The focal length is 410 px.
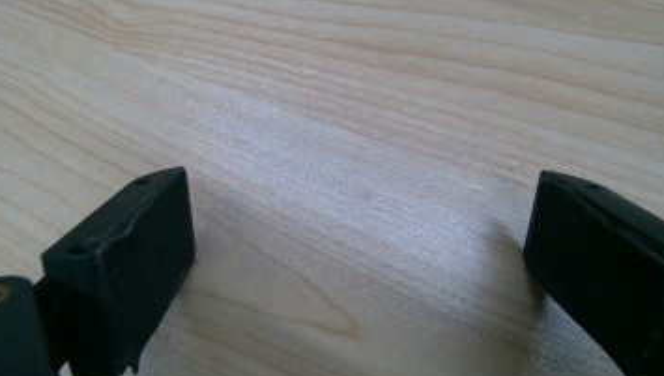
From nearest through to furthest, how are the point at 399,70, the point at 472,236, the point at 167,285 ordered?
the point at 167,285, the point at 472,236, the point at 399,70

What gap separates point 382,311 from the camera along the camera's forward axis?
96mm

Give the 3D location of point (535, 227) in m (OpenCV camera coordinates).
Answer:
(0.045, 0.009, 0.090)

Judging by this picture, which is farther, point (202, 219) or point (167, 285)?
point (202, 219)

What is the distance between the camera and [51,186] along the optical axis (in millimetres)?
106

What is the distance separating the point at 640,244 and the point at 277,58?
10.4cm

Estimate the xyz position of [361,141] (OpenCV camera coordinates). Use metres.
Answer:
(0.008, -0.013, 0.115)

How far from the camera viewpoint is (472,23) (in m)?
0.135

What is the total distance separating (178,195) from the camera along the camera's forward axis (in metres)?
0.084

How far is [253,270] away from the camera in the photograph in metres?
0.099

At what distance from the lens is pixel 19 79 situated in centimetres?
12.1

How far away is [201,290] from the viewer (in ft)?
0.316

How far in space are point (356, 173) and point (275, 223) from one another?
0.084 ft

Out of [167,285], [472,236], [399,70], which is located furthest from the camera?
[399,70]

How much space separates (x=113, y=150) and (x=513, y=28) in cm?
13.1

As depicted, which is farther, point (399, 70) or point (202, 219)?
point (399, 70)

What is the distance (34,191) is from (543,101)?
14.6 centimetres

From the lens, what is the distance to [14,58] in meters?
0.124

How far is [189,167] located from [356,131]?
47 millimetres

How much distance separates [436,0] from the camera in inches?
5.50

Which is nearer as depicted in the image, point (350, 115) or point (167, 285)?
point (167, 285)

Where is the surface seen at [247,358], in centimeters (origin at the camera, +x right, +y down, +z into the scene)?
(-1.9, 3.8, 9.0)

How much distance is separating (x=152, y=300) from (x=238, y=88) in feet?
0.230
